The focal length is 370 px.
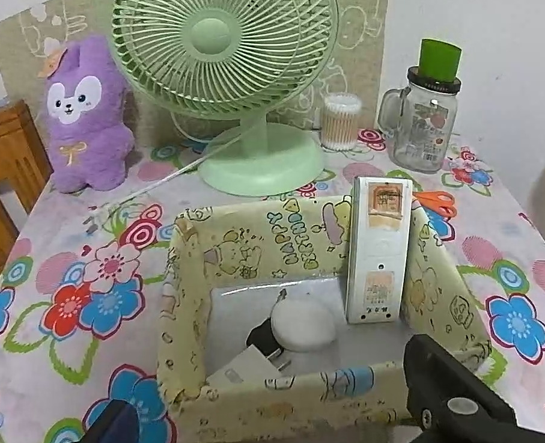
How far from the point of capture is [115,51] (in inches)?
12.64

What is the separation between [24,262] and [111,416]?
0.41 meters

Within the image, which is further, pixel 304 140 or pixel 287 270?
pixel 304 140

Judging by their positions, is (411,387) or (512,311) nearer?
(411,387)

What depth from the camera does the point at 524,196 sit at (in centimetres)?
73.0

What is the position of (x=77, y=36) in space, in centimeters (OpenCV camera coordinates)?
(-28.1, -28.7, 44.2)

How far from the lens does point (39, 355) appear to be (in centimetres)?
29.2

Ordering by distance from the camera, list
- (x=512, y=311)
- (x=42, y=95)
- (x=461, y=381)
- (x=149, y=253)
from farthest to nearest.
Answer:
(x=42, y=95) → (x=149, y=253) → (x=512, y=311) → (x=461, y=381)

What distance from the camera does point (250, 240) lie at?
0.985ft

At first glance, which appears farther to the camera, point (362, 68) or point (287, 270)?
point (362, 68)

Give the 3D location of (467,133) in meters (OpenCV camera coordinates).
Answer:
(0.363, -0.184, 0.622)

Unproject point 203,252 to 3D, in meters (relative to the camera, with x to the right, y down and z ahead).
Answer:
(-0.057, 0.025, 0.303)

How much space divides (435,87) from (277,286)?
1.030ft

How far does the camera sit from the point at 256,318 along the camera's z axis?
0.31m

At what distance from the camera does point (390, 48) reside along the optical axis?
0.52m

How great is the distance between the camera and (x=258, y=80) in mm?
330

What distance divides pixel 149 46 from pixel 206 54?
2.22 inches

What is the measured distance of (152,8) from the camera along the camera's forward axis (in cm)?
27.6

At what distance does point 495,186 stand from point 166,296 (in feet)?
1.59

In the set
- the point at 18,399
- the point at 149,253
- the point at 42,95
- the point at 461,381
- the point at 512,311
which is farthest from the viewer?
the point at 42,95

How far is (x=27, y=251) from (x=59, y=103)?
7.97 inches

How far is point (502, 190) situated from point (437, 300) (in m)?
0.34

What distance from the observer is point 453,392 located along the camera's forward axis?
0.08 metres
